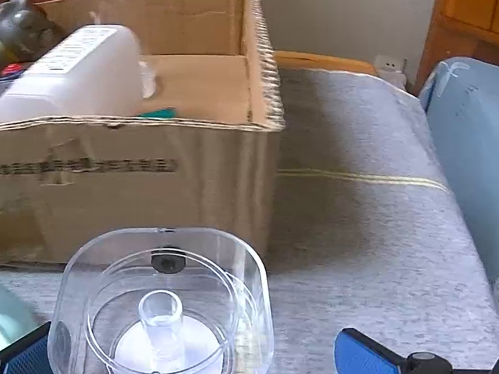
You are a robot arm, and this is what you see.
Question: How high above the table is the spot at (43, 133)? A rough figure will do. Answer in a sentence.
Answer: It's 0.08 m up.

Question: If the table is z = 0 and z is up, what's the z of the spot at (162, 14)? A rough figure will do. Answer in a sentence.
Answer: Its height is 0.05 m.

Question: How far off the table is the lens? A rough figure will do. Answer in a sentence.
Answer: The camera is at 0.15 m.

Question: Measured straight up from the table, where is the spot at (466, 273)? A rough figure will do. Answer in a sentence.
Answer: It's 0.00 m up.

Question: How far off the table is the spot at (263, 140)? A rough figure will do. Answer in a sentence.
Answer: Its height is 0.07 m.

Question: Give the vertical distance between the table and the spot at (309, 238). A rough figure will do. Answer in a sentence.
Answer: It's 0.00 m up.

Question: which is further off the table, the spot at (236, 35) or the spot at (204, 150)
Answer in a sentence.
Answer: It's the spot at (204, 150).

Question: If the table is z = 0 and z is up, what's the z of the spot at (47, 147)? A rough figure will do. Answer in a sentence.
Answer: It's 0.07 m up.

